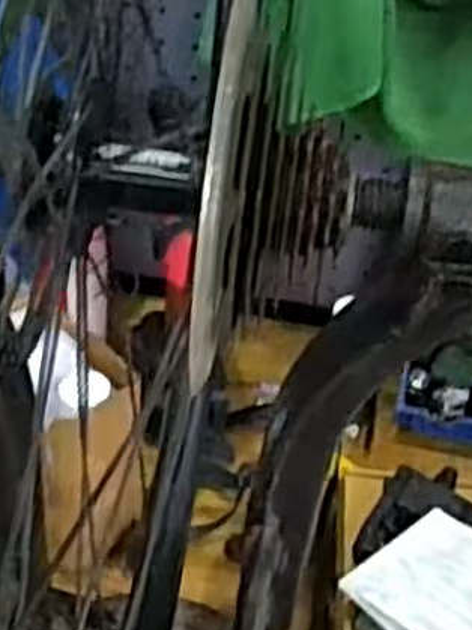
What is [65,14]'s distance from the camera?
871 millimetres

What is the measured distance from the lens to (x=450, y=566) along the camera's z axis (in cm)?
76.2

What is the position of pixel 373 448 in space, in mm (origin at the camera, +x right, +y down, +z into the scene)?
(127, 122, 984)

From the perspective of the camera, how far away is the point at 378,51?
2.561 ft

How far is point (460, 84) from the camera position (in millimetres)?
819

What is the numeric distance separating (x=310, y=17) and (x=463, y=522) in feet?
1.284

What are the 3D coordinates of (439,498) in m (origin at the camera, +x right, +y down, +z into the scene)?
(0.159, 0.143, 0.838)

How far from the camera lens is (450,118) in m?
0.835

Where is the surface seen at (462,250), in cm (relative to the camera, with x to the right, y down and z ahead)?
(7.9, -2.2, 37.0)

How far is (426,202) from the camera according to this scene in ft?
1.222

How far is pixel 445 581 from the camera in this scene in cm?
75.2

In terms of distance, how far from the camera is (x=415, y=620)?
72.3 cm

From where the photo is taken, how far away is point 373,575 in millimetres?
760

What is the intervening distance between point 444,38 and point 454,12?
21 millimetres

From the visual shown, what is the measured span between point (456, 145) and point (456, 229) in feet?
1.649
